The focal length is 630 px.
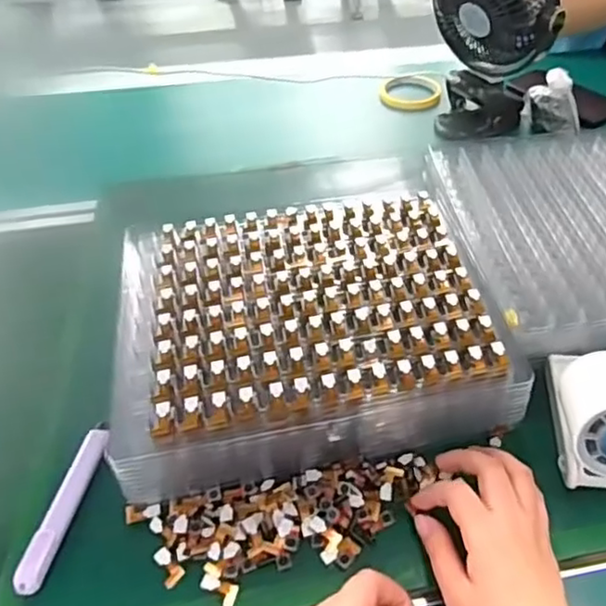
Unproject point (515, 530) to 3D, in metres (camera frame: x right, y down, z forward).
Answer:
(0.127, 0.135, 0.375)

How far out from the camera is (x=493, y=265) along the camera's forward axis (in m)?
0.558

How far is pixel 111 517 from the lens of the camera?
45.4 cm

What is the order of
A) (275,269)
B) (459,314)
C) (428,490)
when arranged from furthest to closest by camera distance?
(275,269) > (459,314) > (428,490)

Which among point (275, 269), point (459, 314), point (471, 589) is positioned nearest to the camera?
point (471, 589)

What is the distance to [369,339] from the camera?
0.460m

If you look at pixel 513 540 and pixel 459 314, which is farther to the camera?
pixel 459 314

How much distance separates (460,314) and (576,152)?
33.3 cm

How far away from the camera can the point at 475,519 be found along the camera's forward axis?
1.248 ft

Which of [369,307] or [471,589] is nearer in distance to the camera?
[471,589]

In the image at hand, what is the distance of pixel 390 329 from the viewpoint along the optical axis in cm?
46.5

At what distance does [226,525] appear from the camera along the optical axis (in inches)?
17.02

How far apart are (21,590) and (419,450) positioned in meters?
0.265

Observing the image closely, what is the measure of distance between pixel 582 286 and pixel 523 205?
120 mm

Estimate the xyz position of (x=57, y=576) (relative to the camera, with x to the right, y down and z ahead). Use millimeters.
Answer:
(-152, 171, 434)

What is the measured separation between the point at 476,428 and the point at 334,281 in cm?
15.6

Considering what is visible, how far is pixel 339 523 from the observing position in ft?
1.412

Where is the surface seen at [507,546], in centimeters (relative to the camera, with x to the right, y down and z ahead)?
(11.9, 14.1, 36.7)

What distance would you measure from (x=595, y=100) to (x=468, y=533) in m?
0.701

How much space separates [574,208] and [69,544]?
1.689 ft

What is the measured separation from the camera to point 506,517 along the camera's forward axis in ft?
1.246

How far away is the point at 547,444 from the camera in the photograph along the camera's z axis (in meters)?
0.464

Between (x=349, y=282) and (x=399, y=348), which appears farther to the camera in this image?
(x=349, y=282)
